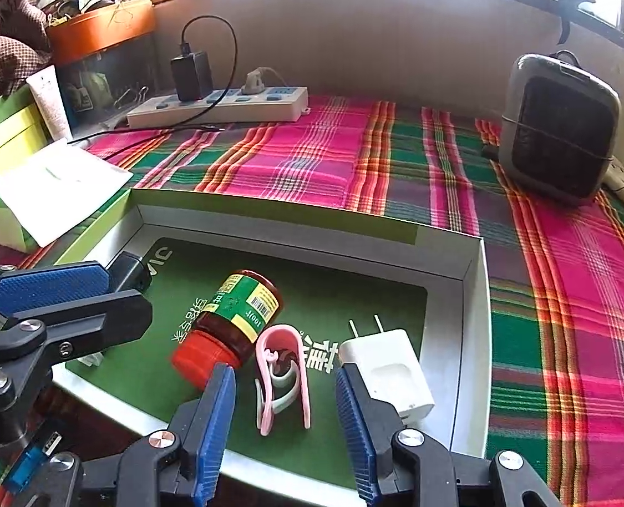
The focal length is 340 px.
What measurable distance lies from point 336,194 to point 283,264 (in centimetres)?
9.1

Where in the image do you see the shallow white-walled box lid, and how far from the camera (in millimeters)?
[473, 272], 177 millimeters

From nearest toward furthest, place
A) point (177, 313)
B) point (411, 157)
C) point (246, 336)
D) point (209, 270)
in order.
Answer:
point (246, 336) < point (177, 313) < point (209, 270) < point (411, 157)

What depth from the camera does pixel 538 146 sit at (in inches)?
10.19

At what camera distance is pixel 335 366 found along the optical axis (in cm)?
16.1

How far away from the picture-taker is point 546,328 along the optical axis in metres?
0.173

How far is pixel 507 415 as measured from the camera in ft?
0.449

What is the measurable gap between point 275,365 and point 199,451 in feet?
0.263

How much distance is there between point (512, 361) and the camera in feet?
0.523

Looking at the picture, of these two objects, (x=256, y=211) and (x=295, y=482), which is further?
(x=256, y=211)

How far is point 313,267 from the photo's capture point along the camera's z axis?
0.685 feet

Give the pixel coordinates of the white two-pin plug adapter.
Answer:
(387, 369)

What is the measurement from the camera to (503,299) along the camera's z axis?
0.191 m

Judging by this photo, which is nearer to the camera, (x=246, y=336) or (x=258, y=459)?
(x=258, y=459)

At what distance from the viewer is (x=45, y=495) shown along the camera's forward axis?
4.2 centimetres

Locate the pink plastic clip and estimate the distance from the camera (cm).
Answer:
(282,380), 14.3 cm

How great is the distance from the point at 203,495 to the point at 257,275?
0.377 feet

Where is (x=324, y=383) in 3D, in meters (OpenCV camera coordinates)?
(0.006, 0.061, 0.154)

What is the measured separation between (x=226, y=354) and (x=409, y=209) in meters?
0.179

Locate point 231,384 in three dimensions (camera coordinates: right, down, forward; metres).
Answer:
(-0.027, 0.044, 0.106)
